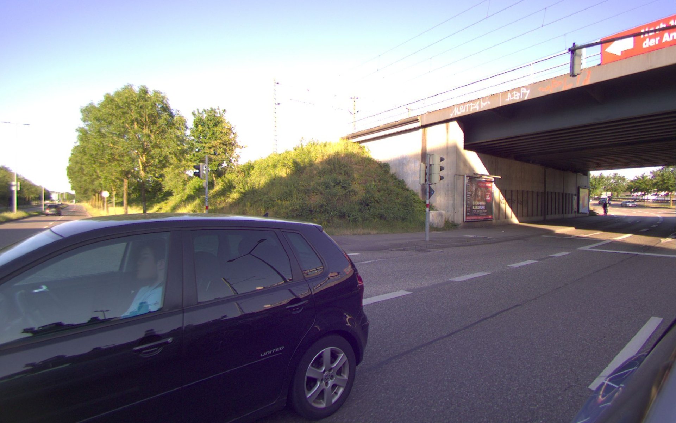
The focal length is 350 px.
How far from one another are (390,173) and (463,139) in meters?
5.61

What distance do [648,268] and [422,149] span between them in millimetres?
14811

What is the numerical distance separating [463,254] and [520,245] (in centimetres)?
418

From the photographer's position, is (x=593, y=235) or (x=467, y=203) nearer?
(x=593, y=235)

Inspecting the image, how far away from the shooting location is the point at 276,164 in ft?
94.6

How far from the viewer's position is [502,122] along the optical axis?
19884mm

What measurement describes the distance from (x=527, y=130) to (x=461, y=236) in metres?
7.69

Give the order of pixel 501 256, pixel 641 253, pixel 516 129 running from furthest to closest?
pixel 516 129
pixel 641 253
pixel 501 256

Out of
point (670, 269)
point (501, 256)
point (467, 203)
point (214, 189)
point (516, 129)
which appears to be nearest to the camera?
point (670, 269)

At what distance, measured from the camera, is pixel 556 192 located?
31.7 m

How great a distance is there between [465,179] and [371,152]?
7.96 m

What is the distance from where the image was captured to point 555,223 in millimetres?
24358

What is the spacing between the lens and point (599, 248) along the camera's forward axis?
12.7 metres

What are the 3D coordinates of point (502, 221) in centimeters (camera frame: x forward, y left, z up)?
(2438, -1181, -92)

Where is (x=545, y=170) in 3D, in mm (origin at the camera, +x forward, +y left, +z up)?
(29838, -18102, 3038)

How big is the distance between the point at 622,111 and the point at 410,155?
10952 millimetres

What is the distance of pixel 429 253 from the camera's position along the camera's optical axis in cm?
1149

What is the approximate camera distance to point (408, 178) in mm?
23476

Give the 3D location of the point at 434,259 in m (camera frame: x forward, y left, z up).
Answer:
(10.13, -2.93, -1.45)

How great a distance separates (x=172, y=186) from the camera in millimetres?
61212

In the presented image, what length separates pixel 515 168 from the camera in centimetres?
2573
